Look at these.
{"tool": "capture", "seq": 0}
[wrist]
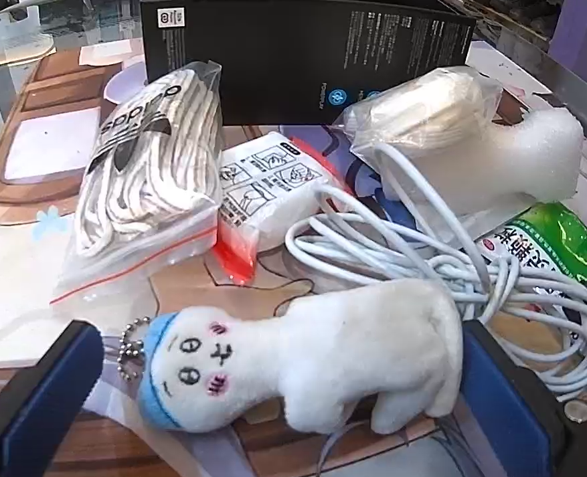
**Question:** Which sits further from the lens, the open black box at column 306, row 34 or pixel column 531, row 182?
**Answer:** The open black box at column 306, row 34

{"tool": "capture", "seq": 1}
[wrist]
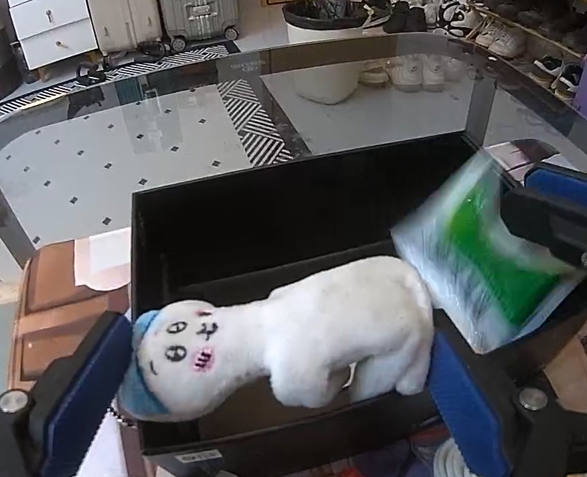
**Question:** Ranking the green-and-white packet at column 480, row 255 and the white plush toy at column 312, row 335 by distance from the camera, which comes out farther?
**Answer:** The green-and-white packet

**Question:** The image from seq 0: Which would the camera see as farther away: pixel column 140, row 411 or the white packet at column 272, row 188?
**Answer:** The white packet at column 272, row 188

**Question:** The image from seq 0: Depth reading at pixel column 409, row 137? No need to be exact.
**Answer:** Approximately 135 millimeters

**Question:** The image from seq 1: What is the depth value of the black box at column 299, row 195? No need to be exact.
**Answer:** Approximately 201 millimeters

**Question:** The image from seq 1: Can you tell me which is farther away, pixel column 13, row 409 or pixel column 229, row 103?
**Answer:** Pixel column 229, row 103

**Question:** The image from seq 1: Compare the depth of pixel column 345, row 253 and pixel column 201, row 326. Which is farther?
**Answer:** Pixel column 345, row 253

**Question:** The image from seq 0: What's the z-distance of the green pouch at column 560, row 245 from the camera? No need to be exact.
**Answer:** Approximately 159 millimeters

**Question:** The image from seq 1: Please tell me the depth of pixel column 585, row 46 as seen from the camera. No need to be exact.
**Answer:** Approximately 1039 millimeters

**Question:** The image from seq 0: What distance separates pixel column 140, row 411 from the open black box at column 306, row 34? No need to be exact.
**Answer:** Approximately 175 millimeters

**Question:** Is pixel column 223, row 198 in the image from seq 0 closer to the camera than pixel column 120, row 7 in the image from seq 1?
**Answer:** Yes

